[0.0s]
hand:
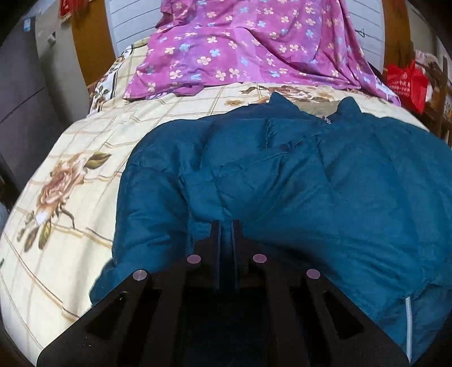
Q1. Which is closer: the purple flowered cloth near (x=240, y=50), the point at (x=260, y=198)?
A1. point at (x=260, y=198)

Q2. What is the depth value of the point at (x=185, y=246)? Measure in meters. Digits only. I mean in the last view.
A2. 0.11

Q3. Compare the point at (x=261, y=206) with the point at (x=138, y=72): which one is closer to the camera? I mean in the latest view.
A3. point at (x=261, y=206)

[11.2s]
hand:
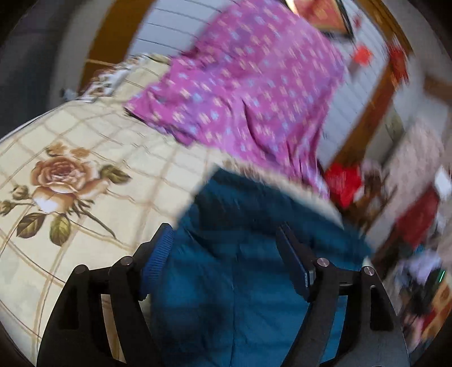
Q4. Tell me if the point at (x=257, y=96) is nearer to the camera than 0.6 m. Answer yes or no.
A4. no

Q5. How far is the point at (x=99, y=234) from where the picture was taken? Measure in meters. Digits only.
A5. 0.21

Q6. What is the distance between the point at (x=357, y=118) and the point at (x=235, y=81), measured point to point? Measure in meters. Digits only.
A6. 1.12

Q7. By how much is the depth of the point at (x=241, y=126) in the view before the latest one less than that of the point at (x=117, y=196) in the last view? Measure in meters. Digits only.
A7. 0.11

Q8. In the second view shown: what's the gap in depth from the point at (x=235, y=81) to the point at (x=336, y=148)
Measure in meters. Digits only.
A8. 0.41

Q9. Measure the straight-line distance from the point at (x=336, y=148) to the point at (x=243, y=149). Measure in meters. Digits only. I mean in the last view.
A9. 0.93

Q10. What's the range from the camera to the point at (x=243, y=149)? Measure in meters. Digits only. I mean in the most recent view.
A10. 0.91

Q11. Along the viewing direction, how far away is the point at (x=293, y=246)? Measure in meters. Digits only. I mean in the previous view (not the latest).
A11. 0.10

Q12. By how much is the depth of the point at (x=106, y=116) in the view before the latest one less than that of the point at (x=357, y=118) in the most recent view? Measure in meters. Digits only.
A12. 0.65

